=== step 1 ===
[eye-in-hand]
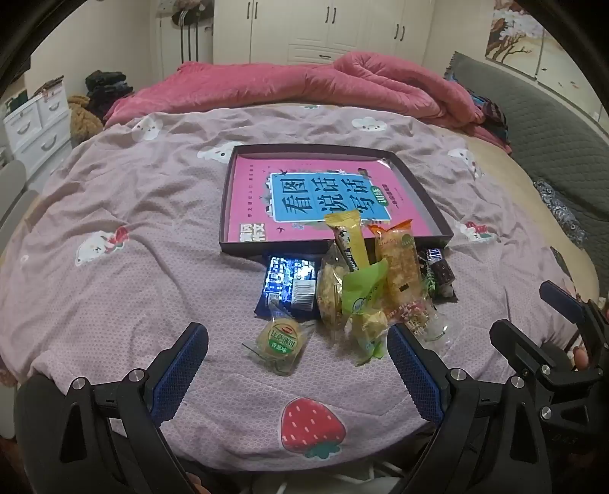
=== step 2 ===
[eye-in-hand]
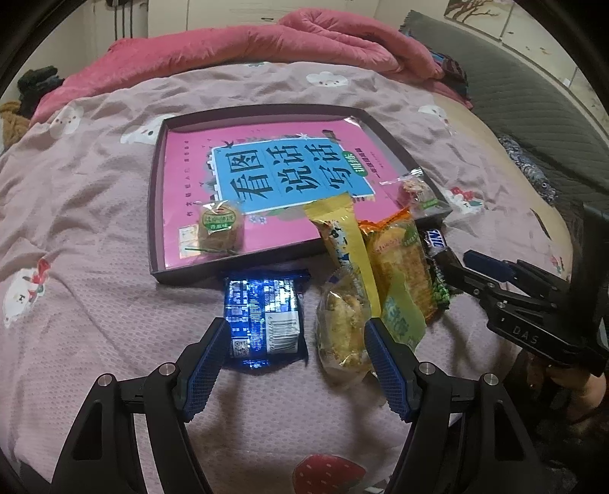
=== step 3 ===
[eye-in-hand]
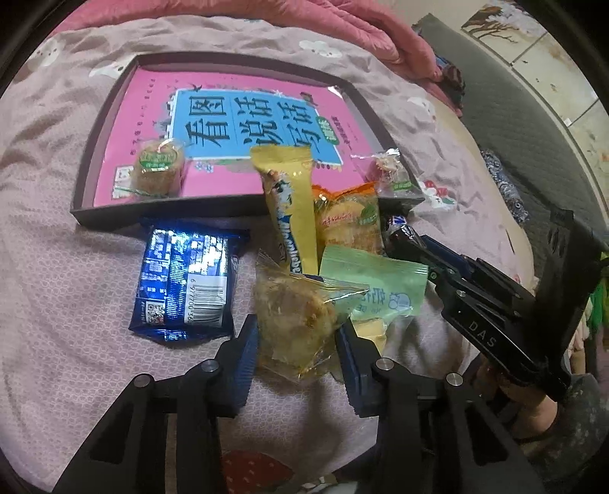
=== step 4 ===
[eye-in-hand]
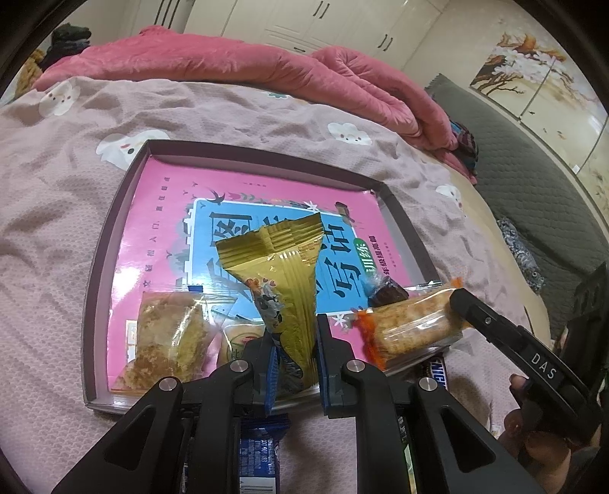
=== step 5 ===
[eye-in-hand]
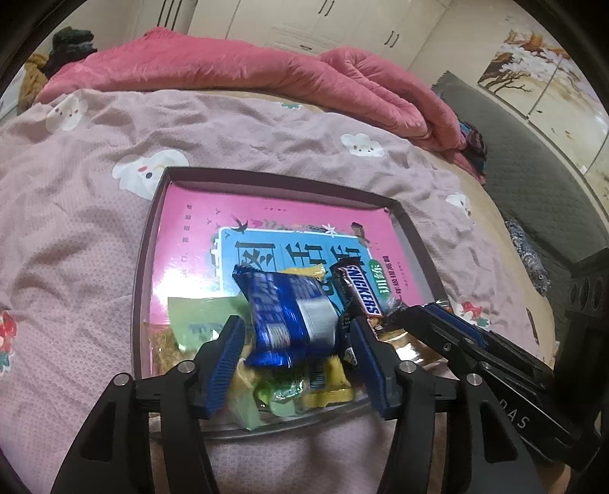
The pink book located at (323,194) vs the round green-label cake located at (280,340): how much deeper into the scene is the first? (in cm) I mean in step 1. 14.8
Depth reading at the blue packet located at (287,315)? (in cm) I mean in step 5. 11.8
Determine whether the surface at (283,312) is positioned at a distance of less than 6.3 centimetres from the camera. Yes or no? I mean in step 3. no
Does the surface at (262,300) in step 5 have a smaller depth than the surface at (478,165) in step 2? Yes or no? yes
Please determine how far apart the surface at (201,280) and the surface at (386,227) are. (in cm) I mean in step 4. 22.5
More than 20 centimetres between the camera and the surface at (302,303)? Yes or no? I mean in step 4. no
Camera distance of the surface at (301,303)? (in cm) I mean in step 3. 10.8
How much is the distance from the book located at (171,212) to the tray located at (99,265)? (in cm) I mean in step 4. 8.2
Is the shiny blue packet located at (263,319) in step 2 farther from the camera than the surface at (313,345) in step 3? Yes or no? yes
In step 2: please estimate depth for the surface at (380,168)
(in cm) 27.8
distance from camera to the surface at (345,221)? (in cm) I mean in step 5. 28.0
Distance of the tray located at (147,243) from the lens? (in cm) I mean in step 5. 15.2
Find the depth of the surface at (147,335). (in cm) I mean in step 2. 13.1
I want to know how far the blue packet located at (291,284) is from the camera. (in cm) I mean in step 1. 22.0
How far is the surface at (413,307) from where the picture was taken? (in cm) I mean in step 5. 13.6
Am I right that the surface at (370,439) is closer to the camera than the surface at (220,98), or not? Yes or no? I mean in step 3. yes
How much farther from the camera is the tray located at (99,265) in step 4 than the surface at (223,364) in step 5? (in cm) 2.2
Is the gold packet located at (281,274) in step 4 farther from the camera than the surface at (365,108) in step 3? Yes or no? no
